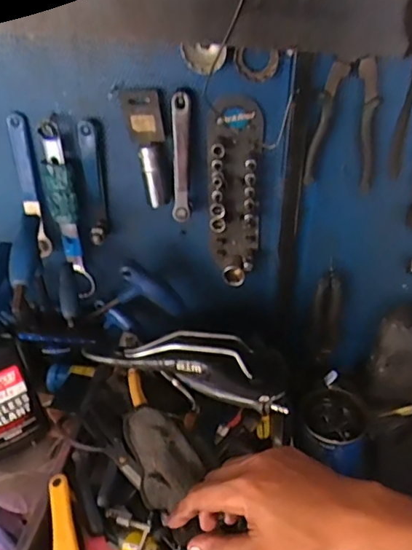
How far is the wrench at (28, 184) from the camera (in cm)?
70.8
